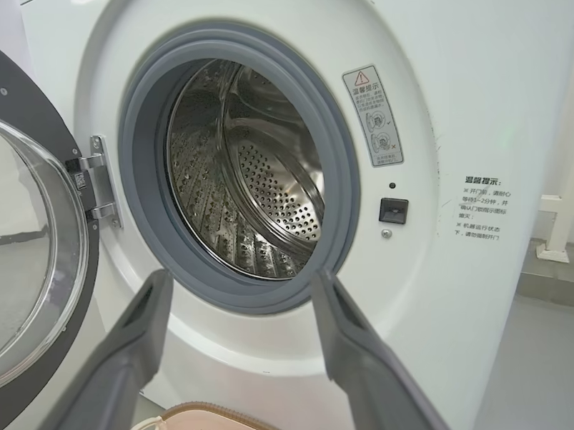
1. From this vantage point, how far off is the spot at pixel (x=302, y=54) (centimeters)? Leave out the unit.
31.5
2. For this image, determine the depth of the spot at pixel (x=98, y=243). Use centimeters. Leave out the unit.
49.3
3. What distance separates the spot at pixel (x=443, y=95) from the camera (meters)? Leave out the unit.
0.266
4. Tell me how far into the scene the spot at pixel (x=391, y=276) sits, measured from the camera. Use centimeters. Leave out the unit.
34.8
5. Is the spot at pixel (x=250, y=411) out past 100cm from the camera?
no
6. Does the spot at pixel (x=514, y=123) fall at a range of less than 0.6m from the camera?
yes
